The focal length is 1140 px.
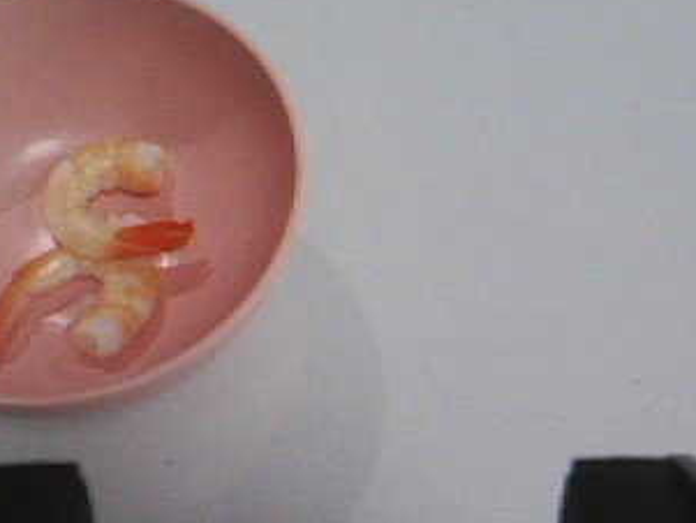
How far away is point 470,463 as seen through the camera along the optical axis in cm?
33.7

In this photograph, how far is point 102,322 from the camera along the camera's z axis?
1.086 ft

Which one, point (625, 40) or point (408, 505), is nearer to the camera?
point (408, 505)

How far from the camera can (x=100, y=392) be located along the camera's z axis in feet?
0.912

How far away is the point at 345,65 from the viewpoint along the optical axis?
0.396 m

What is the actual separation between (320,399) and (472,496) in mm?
53

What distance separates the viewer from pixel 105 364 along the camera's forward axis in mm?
332

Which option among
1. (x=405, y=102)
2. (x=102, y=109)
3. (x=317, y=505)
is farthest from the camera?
(x=405, y=102)

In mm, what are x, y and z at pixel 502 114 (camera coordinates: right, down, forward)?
(53, -50, 390)

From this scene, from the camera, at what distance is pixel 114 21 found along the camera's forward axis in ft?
1.116

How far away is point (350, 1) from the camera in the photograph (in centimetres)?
41.0

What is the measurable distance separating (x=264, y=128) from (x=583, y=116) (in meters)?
0.122

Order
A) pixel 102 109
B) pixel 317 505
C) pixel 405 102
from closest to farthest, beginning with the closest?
pixel 317 505
pixel 102 109
pixel 405 102

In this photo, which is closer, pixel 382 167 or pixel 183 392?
pixel 183 392

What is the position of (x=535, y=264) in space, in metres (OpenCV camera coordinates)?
(0.059, 0.001, 0.365)

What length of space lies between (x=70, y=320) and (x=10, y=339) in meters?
0.018

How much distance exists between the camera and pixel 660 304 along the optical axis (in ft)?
1.187

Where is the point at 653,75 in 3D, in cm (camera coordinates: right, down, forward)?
(10.6, -6.5, 40.1)

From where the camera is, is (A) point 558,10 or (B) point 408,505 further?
(A) point 558,10

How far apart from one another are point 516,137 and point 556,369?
0.271 feet

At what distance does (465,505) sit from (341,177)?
0.372ft

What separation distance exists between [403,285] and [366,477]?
0.062 m

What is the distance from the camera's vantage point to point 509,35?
1.332 ft
